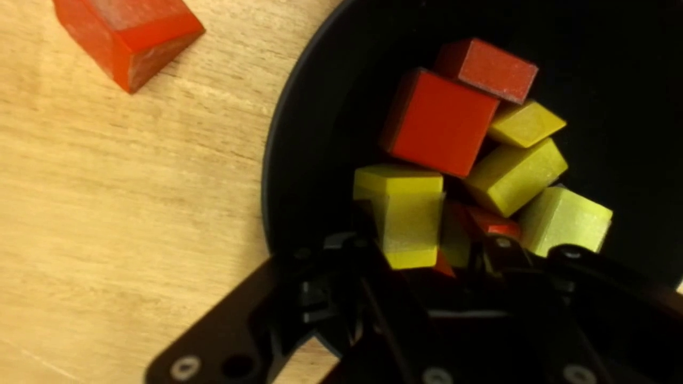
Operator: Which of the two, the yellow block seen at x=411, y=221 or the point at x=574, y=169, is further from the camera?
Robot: The point at x=574, y=169
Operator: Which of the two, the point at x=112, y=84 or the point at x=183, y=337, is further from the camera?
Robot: The point at x=112, y=84
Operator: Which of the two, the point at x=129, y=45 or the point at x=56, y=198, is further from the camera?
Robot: The point at x=56, y=198
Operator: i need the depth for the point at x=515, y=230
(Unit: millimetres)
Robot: 174 mm
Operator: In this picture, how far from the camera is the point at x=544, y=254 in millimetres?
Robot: 169 mm
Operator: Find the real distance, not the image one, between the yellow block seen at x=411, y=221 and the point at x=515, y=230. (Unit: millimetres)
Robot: 50 mm
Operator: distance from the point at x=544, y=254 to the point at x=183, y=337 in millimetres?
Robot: 147 mm
